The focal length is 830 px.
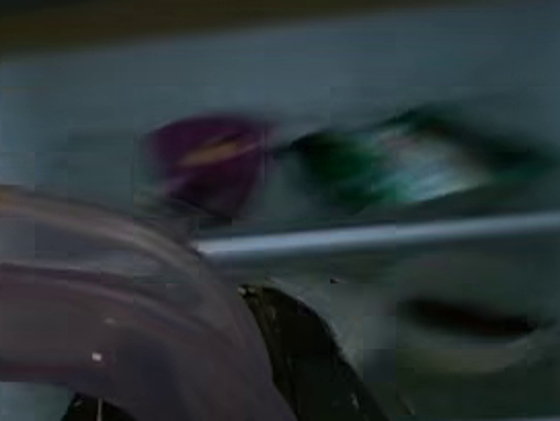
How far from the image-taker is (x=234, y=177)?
0.590m

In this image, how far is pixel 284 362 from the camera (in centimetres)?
7.4

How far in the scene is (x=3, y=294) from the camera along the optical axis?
0.200 feet

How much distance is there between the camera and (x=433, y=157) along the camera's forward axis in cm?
59.9
